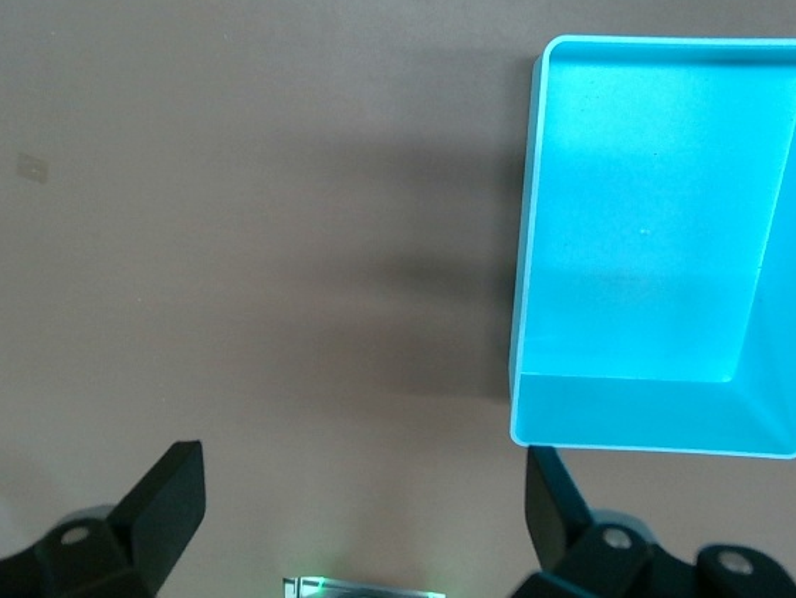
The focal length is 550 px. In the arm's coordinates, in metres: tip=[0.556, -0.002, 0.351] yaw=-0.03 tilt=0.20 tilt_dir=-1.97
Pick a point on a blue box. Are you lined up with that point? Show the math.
Blue box: at (688, 263)
Going straight down, the gripper lands at: (418, 209)
Error right in the picture ~ 0.248 m
Error up in the picture ~ -0.051 m
Picture right, in the arm's axes = (cos(yaw), sin(yaw)) = (cos(-0.03), sin(-0.03)) = (1.000, -0.030)
Picture up, in the arm's axes = (-sin(yaw), cos(yaw)) = (0.030, 1.000)
Move = error right * picture right + error up * picture up = 0.248 * (1.000, -0.030) + (-0.051) * (0.030, 1.000) = (0.246, -0.058) m
Goal = tip + move = (0.556, -0.002) + (0.246, -0.058) = (0.802, -0.060) m
Length of the move = sqrt(0.246**2 + (-0.058)**2) = 0.253 m
Lined up (within 0.02 m)? 0.253 >= 0.02, so no
